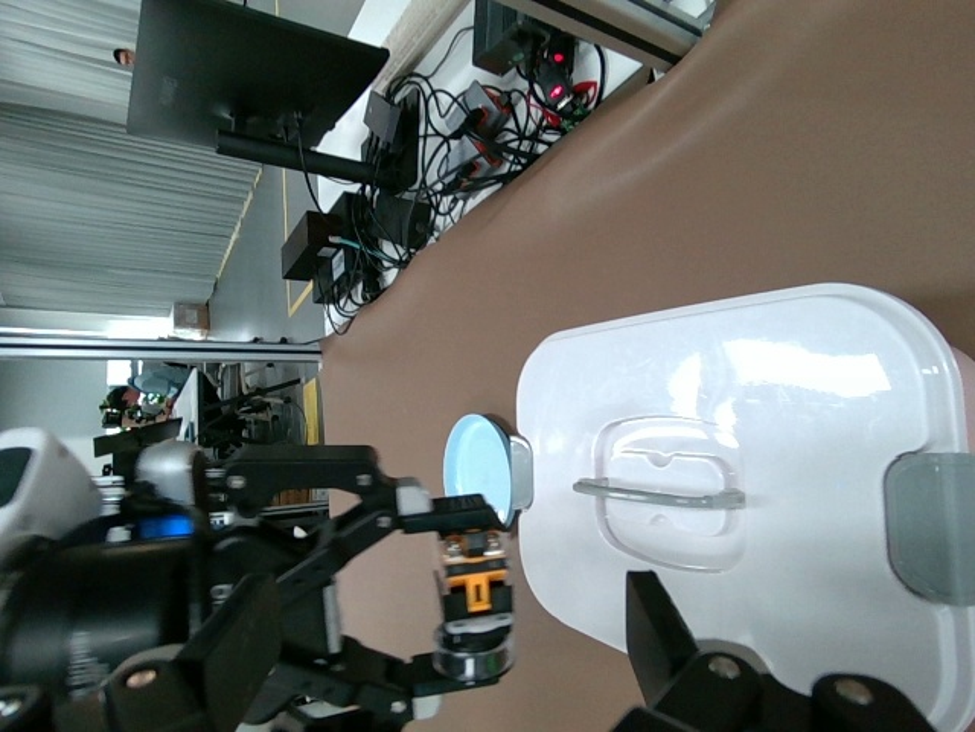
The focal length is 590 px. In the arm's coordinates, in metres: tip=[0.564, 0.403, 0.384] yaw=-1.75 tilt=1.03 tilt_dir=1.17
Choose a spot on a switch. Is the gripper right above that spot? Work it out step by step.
Switch: at (480, 587)
Going straight down, the gripper lands at: (860, 505)
Error right in the image ≈ -0.064 m
Error up in the image ≈ -0.025 m
Image right, in the arm's axes = (cos(yaw), sin(yaw)) = (cos(-1.75), sin(-1.75)) = (-0.178, -0.984)
Image up, in the arm's axes = (-sin(yaw), cos(yaw)) = (0.984, -0.178)
Move = error right × image right + error up × image up = -0.064 × (-0.178, -0.984) + (-0.025) × (0.984, -0.178) = (-0.013, 0.067) m
New position = tip + move = (0.564, 0.403) + (-0.013, 0.067) = (0.551, 0.470) m
Distance to move = √((-0.013)² + 0.067²) = 0.068 m
Lined up (within 0.02 m)? 0.068 ≥ 0.02, so no
